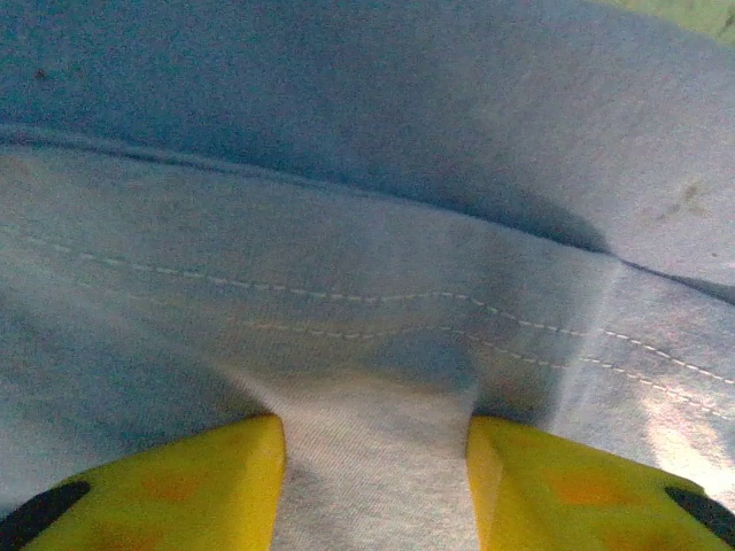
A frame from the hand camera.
What's the camera depth reading for pixel (296,164)?
7.1 cm from the camera.
How much greater is the camera distance to pixel (275,418) than to pixel (31,41)?
2.8 cm farther.
Depth order question: does pixel (199,232) come after pixel (299,482) going away from the camera?
no
what is distance of pixel (357,426) to the camera
The camera is 9.4 cm from pixel (357,426).
How far does pixel (226,71) lie from the point of view of this shot?
6.4 cm.
what's the real distance pixel (296,164) to pixel (226,71)
approx 1.6 cm
Based on this photo, what's the distance between pixel (299,482) and pixel (275,418)?
They're about 2.3 cm apart.
